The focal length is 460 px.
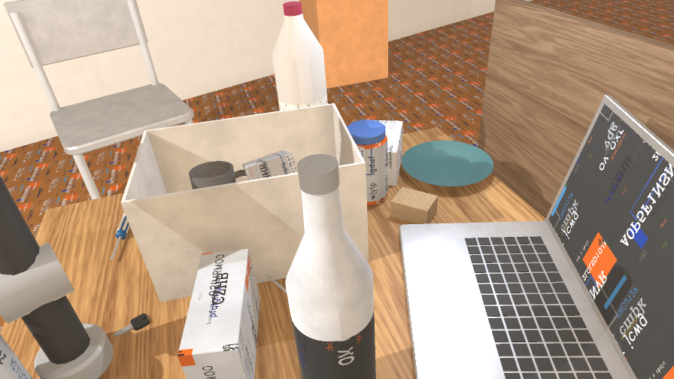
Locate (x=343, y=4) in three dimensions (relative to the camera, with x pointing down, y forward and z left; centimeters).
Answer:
(-110.3, 273.7, -3.8)

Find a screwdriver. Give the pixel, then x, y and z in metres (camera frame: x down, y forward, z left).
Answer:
[121, 232], at (0.071, 0.754, 0.353)

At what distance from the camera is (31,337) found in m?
0.603

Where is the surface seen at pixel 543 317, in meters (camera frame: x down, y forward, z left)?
(0.156, 0.561, -0.252)

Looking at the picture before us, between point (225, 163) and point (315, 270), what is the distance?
1.307ft

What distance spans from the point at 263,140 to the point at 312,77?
0.441 ft

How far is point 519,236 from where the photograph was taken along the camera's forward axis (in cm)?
68.8

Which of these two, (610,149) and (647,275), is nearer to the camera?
(647,275)

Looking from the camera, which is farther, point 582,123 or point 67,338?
point 582,123

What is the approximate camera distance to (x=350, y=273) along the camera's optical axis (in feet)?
1.207

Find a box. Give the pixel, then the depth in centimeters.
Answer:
(270, 165), 63.0 centimeters

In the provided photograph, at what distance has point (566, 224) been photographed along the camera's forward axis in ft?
2.141

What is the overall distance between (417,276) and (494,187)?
279mm

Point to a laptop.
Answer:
[556,274]

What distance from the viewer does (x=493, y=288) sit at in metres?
0.606

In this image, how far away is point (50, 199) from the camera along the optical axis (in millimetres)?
2093

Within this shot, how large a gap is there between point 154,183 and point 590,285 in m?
0.623

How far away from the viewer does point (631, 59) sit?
2.164 feet

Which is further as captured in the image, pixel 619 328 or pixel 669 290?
pixel 619 328

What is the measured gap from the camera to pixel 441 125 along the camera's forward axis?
2.451m
